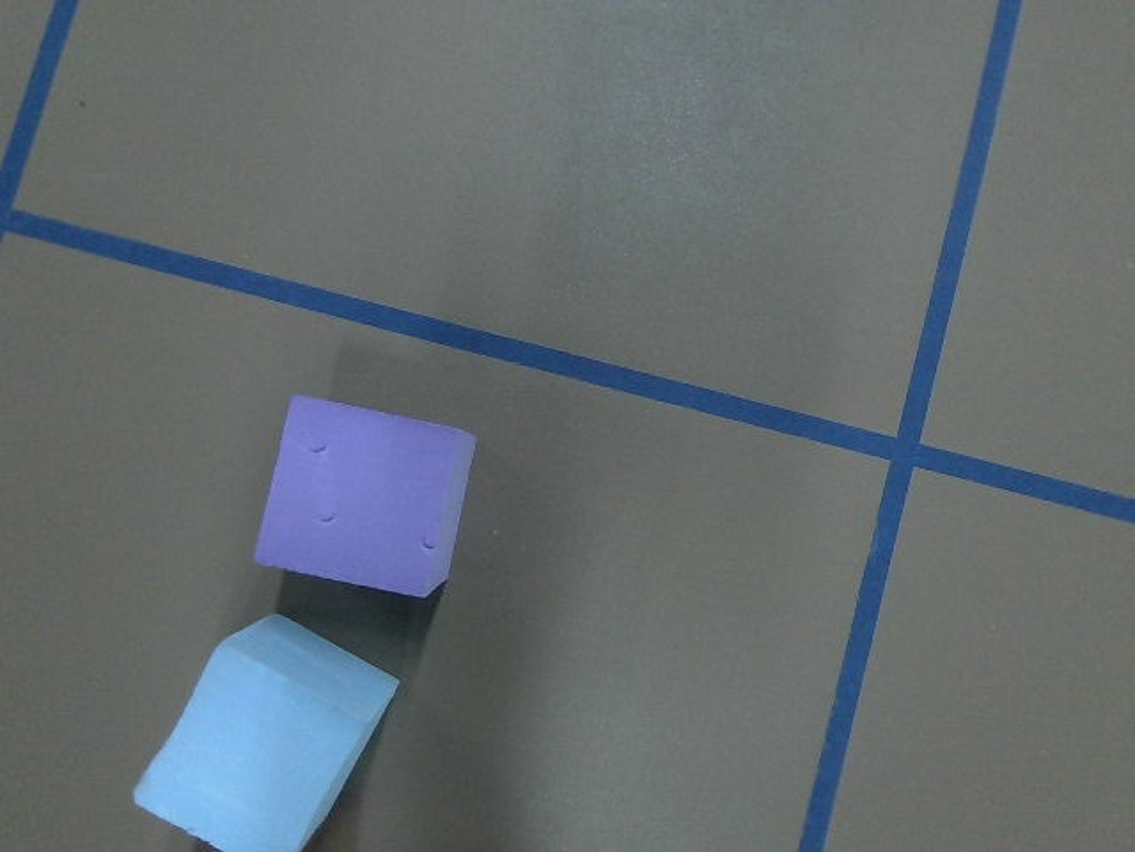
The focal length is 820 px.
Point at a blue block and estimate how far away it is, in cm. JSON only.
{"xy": [286, 709], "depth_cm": 27.8}
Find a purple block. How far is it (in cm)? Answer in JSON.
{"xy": [367, 483], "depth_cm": 28.7}
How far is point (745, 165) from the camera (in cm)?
35.8
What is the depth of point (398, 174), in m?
0.355
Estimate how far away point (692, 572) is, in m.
0.346
